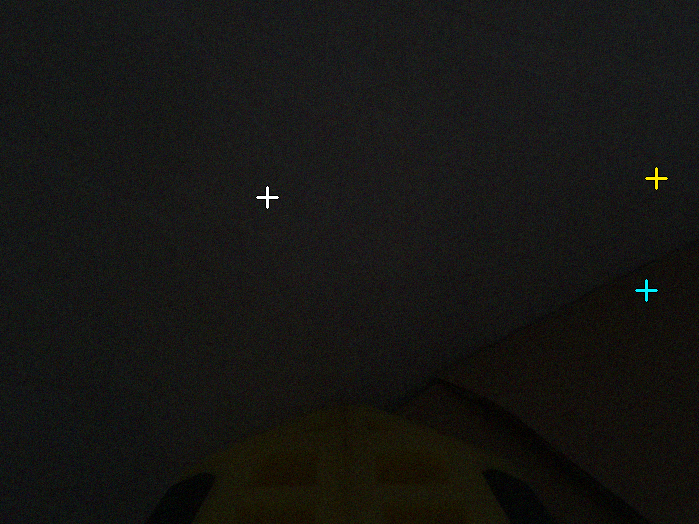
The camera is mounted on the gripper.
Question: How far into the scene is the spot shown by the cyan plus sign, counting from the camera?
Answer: 11.9 cm or so.

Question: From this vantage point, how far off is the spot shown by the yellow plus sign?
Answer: Roughly 12.2 cm from the viewpoint.

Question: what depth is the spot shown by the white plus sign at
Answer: 6.8 cm or so.

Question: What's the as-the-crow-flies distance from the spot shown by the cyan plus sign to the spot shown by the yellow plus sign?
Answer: That's roughly 3.3 cm.

